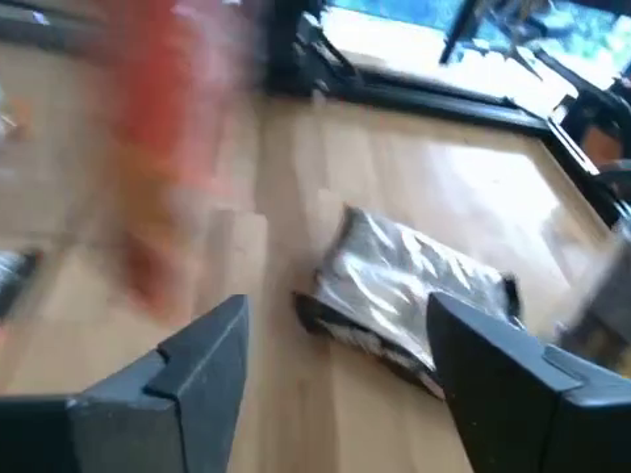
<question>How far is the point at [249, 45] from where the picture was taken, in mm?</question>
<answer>478 millimetres or so.</answer>
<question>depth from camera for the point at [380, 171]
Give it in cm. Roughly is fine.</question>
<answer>It's 43 centimetres away.</answer>
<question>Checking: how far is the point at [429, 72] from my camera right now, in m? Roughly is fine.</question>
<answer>Somewhere near 0.62 metres.</answer>
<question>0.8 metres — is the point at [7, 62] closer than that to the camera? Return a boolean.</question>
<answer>true</answer>
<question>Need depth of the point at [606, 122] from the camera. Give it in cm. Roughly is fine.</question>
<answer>I'd estimate 171 centimetres.</answer>
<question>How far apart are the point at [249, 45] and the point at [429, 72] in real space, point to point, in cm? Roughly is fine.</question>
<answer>About 28 centimetres apart.</answer>
